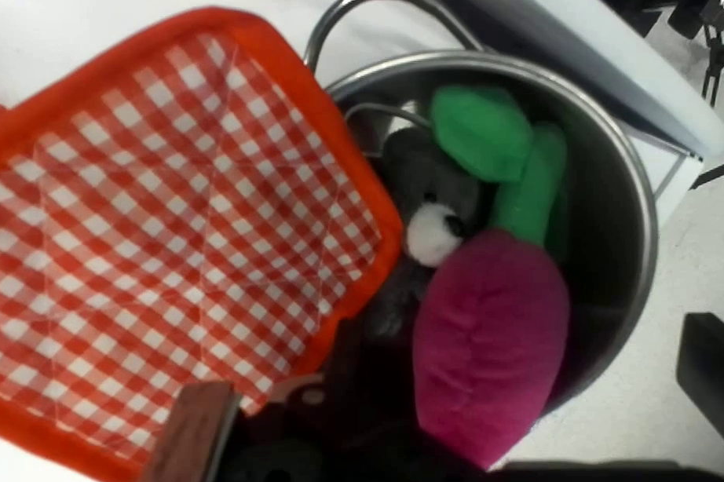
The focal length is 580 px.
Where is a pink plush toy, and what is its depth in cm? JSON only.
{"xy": [494, 310], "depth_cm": 15.6}
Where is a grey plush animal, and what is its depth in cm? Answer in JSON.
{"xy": [427, 183], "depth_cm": 18.0}
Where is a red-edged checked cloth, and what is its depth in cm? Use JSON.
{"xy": [162, 230], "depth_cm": 13.3}
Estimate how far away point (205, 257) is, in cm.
14.2
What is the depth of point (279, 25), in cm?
19.0
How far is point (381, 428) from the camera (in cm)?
9.6
